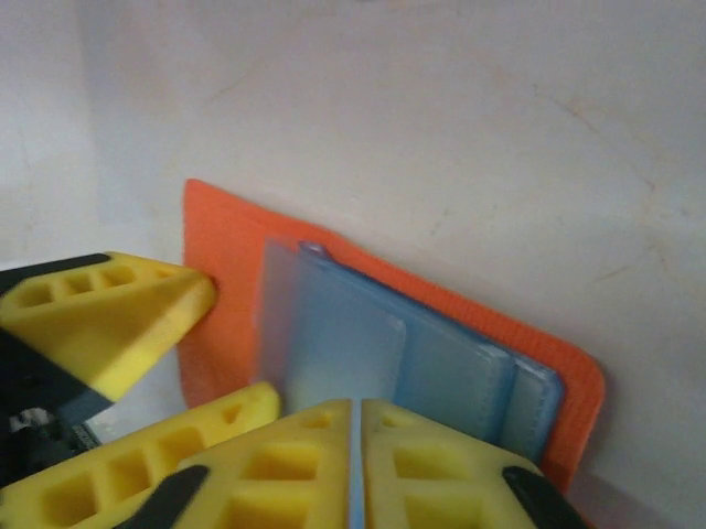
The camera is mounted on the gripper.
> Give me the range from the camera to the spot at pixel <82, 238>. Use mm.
264 millimetres.
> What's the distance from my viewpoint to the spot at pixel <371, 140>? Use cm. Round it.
10 centimetres.
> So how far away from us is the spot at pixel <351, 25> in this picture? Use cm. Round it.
10 centimetres.
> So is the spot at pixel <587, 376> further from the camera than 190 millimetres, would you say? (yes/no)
No.
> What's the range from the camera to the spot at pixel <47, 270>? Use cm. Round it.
14 centimetres.
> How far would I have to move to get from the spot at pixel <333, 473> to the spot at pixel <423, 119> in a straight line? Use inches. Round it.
3 inches.
